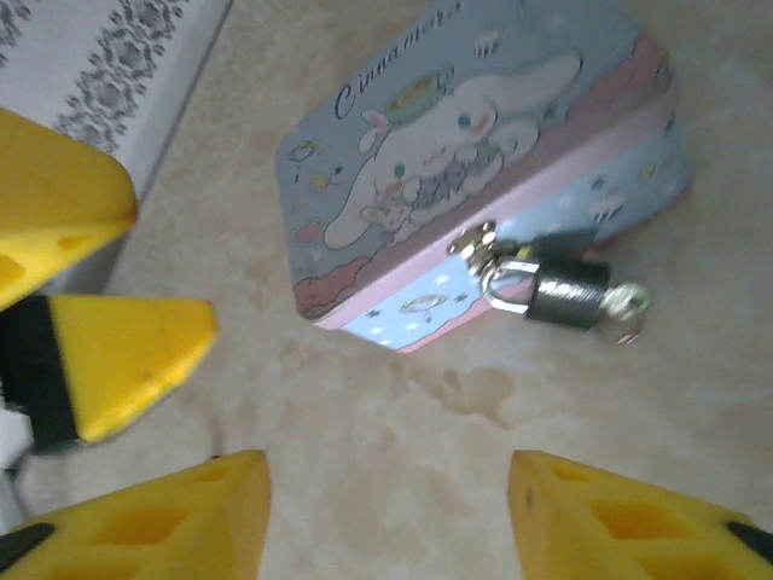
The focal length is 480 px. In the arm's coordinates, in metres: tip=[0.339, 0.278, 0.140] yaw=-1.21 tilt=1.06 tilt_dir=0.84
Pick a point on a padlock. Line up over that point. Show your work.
Padlock: pixel (559, 297)
Going straight down, the gripper lands at: (605, 492)
Offset right in the picture ≈ 0.005 m, after correcting for the viewing angle (in raw pixels, the point is left of the landing spot)
Offset up in the picture ≈ 0.073 m
Picture right, in the arm's axes = (cos(yaw), sin(yaw)) = (cos(-1.21), sin(-1.21)) = (0.353, -0.936)
Picture up, in the arm's axes = (-sin(yaw), cos(yaw)) = (0.936, 0.353)
Move = offset right * picture right + offset up * picture up = 0.005 * (0.353, -0.936) + 0.073 * (0.936, 0.353) = (0.070, 0.021) m
Goal = tip + move = (0.339, 0.278) + (0.070, 0.021) = (0.409, 0.299) m
Length of the move = sqrt(0.070^2 + 0.021^2) = 0.073 m
Lined up already (within 0.02 m)? 0.073 >= 0.02, so no
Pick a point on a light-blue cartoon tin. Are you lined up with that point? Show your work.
Light-blue cartoon tin: pixel (447, 133)
Going straight down, the gripper lands at: (605, 492)
Offset right in the picture ≈ -0.014 m
Offset up in the picture ≈ 0.139 m
Picture right, in the arm's axes = (cos(yaw), sin(yaw)) = (cos(-1.21), sin(-1.21)) = (0.353, -0.936)
Picture up, in the arm's axes = (-sin(yaw), cos(yaw)) = (0.936, 0.353)
Move = offset right * picture right + offset up * picture up = -0.014 * (0.353, -0.936) + 0.139 * (0.936, 0.353) = (0.125, 0.062) m
Goal = tip + move = (0.339, 0.278) + (0.125, 0.062) = (0.464, 0.340) m
Length of the move = sqrt(0.125^2 + 0.062^2) = 0.140 m
Lined up (within 0.02 m)? 0.140 >= 0.02, so no
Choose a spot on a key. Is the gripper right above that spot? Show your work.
Key: pixel (625, 309)
Going straight down, the gripper lands at: (605, 492)
Offset right in the picture ≈ 0.023 m
Offset up in the picture ≈ 0.073 m
Picture right, in the arm's axes = (cos(yaw), sin(yaw)) = (cos(-1.21), sin(-1.21)) = (0.353, -0.936)
Picture up, in the arm's axes = (-sin(yaw), cos(yaw)) = (0.936, 0.353)
Move = offset right * picture right + offset up * picture up = 0.023 * (0.353, -0.936) + 0.073 * (0.936, 0.353) = (0.076, 0.004) m
Goal = tip + move = (0.339, 0.278) + (0.076, 0.004) = (0.415, 0.282) m
Length of the move = sqrt(0.076^2 + 0.004^2) = 0.076 m
Lined up (within 0.02 m)? 0.076 >= 0.02, so no
